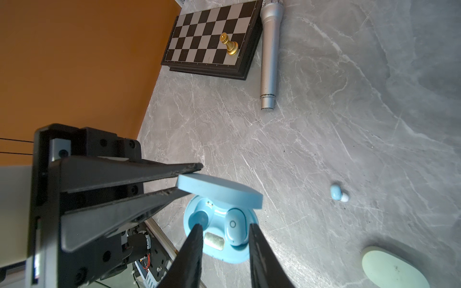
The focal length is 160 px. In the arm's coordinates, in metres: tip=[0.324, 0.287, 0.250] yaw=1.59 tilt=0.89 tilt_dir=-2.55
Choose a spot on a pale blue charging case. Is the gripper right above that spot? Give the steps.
Pale blue charging case: at (223, 216)
Going straight down, the gripper lands at: (237, 224)
Error right in the picture ≈ -0.014 m
Error up in the picture ≈ 0.003 m
Picture right, in the arm's axes = (cos(yaw), sin(yaw)) = (cos(1.59), sin(1.59)) = (-0.019, 1.000)
Picture up, in the arm's axes = (-sin(yaw), cos(yaw)) = (-1.000, -0.019)
Move = error right × picture right + error up × picture up = -0.014 × (-0.019, 1.000) + 0.003 × (-1.000, -0.019) = (-0.003, -0.014) m
New position = tip + move = (0.324, 0.287) + (-0.003, -0.014) = (0.321, 0.273) m
Length of the move = √((-0.003)² + (-0.014)²) = 0.014 m
Lined up (within 0.02 m)? 0.014 < 0.02, so yes
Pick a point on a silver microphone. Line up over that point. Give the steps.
Silver microphone: at (271, 45)
Going straight down, the gripper lands at: (237, 224)
Error right in the picture ≈ -0.014 m (measured parallel to the ground, though from here the point appears right of the landing spot)
Error up in the picture ≈ 0.276 m
Picture right, in the arm's axes = (cos(yaw), sin(yaw)) = (cos(1.59), sin(1.59)) = (-0.019, 1.000)
Picture up, in the arm's axes = (-sin(yaw), cos(yaw)) = (-1.000, -0.019)
Move = error right × picture right + error up × picture up = -0.014 × (-0.019, 1.000) + 0.276 × (-1.000, -0.019) = (-0.276, -0.019) m
New position = tip + move = (0.324, 0.287) + (-0.276, -0.019) = (0.048, 0.268) m
Length of the move = √((-0.276)² + (-0.019)²) = 0.277 m
Lined up before the move (within 0.02 m)? 0.277 ≥ 0.02, so no
